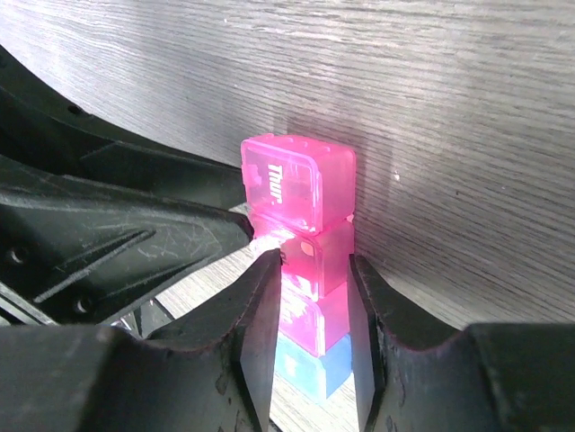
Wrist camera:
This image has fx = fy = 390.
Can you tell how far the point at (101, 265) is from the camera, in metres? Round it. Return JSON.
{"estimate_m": 0.16}

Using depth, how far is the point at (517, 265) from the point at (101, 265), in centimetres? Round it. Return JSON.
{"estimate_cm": 15}

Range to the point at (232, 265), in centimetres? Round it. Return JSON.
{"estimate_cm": 24}

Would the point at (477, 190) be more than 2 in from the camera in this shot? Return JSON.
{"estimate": true}

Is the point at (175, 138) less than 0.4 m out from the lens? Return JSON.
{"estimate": true}

